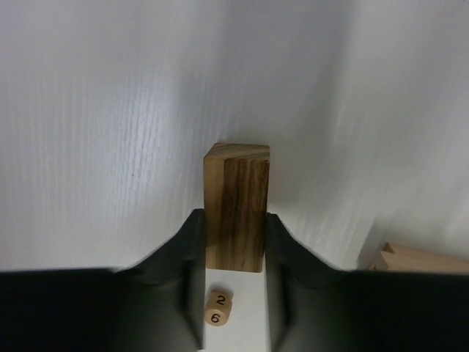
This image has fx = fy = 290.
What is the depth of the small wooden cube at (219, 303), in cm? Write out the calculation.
Physical size ≈ 2.1 cm
Endpoints: (214, 325), (222, 291)
Apparent size = √((222 − 214)² + (325 − 291)²) = 35 px
Depth = focal length × physical size ÷ apparent size = 290 × 2.1 ÷ 35 = 17.4 cm
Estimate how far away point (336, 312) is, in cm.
4.0
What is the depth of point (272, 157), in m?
0.152
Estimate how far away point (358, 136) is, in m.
0.144
